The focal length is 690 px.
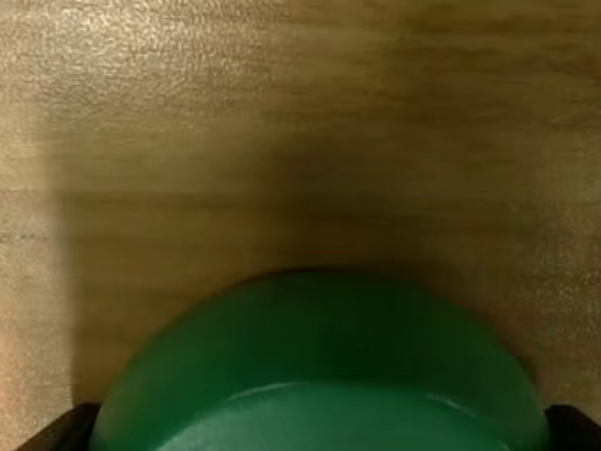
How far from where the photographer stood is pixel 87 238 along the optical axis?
0.268 ft

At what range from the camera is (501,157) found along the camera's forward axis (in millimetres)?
78

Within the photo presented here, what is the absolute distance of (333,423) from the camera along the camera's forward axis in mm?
68

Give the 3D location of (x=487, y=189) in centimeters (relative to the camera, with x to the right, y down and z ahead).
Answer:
(2.2, -0.4, 8.0)

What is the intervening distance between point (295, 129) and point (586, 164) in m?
0.034

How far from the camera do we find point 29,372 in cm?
9.0

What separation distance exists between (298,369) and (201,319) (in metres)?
0.016

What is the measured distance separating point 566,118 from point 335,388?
0.039 metres

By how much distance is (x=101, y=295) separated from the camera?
0.279 ft

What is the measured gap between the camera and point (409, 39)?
0.072 m

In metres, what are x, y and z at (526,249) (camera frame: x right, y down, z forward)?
(0.028, 0.003, 0.084)

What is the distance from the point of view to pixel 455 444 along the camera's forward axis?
0.069 m

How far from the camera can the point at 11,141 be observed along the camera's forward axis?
0.249 feet

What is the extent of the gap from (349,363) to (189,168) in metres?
0.028

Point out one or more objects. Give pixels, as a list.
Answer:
- dark green ring (326, 448)
